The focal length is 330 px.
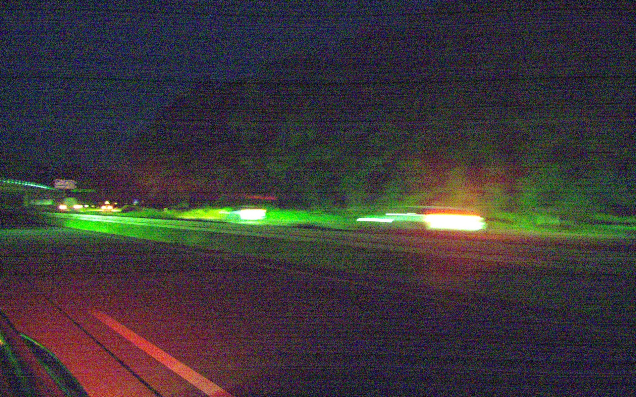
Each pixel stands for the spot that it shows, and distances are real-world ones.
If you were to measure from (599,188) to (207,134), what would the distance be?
43.9 meters

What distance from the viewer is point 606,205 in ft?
59.4

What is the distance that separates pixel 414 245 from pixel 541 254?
198 centimetres

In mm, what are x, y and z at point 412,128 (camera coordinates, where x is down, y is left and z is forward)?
(-5637, -8413, 27827)

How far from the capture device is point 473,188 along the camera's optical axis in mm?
25559

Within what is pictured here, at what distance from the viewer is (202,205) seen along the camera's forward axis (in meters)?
46.1

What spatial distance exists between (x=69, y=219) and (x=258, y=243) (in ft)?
61.1

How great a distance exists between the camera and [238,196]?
44.3 meters

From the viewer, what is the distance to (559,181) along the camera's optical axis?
2140 centimetres

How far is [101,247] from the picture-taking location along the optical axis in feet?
35.4

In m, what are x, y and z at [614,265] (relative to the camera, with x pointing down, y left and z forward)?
(0.88, -3.99, 4.37)

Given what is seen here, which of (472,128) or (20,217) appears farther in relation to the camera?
(20,217)

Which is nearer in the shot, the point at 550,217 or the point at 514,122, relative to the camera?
the point at 514,122

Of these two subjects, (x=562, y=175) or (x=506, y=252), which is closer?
(x=506, y=252)

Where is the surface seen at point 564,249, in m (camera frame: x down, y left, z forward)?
(0.72, -3.59, 4.71)

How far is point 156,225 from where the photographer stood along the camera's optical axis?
1326 centimetres

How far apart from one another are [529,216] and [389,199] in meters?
10.3

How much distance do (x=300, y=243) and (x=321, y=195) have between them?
923 inches

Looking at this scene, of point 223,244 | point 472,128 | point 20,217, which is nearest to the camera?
point 223,244

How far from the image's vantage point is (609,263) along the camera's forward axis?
4.40 metres

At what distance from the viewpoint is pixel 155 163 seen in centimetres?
4741

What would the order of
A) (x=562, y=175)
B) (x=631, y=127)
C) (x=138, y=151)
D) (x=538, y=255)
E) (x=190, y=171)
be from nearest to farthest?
(x=538, y=255)
(x=631, y=127)
(x=562, y=175)
(x=190, y=171)
(x=138, y=151)

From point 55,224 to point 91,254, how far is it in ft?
54.5
